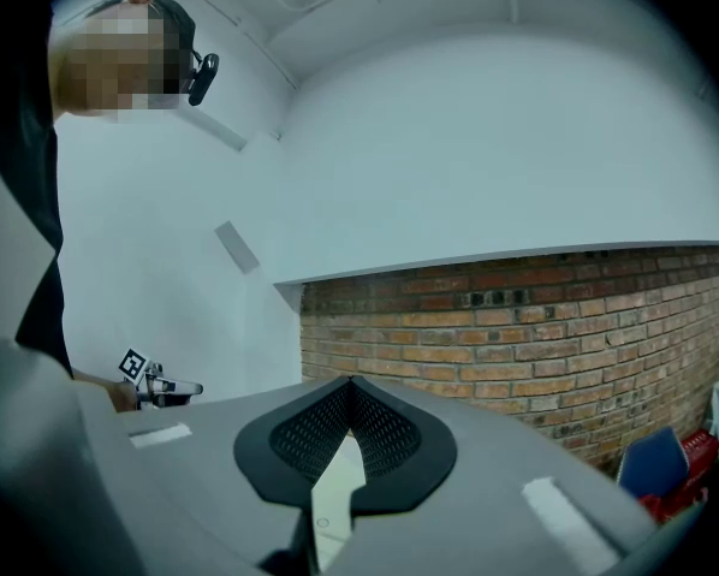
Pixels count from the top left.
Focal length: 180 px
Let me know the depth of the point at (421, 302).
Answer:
approx. 597 mm
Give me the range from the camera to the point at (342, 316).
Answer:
approx. 730 mm
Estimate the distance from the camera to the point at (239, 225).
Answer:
approx. 606 mm
